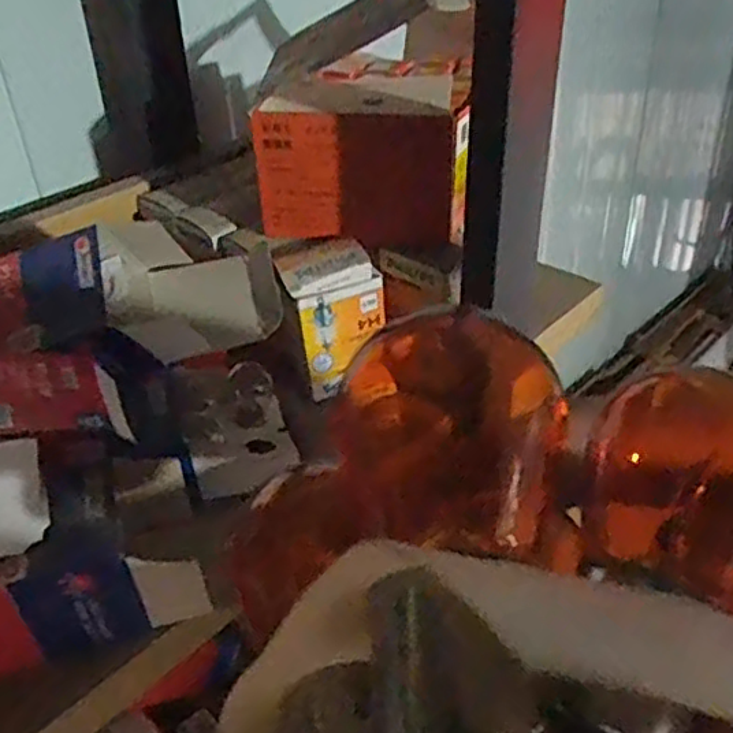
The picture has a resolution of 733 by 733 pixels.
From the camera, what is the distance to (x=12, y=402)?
28.7 centimetres

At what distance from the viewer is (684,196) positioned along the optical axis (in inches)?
65.98

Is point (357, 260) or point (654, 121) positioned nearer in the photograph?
point (357, 260)

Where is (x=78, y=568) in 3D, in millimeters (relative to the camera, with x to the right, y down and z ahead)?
(-106, 74, 287)

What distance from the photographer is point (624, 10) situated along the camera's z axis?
1.321 m

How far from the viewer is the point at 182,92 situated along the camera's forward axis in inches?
20.63

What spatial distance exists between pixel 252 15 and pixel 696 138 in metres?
1.282

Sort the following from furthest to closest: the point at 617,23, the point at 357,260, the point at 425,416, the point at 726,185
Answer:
the point at 726,185 > the point at 617,23 > the point at 425,416 > the point at 357,260

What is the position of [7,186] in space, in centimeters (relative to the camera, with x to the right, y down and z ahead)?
(-23.9, -12.0, 52.1)

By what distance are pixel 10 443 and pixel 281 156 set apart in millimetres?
217

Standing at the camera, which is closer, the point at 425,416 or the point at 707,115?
the point at 425,416

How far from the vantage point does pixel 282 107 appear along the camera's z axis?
417mm

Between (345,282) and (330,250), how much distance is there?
21mm

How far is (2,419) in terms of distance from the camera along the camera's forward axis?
0.913ft

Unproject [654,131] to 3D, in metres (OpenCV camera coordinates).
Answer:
(0.550, -0.448, 1.492)

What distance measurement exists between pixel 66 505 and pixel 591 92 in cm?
136.7

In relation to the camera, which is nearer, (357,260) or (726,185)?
(357,260)

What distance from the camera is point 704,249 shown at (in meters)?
1.748

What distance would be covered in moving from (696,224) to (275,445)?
1.577 meters

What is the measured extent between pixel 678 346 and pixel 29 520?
136.2 cm

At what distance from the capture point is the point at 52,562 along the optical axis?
287 millimetres

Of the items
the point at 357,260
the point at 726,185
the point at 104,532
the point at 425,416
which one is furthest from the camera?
the point at 726,185

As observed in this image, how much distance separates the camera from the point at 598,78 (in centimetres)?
141.3
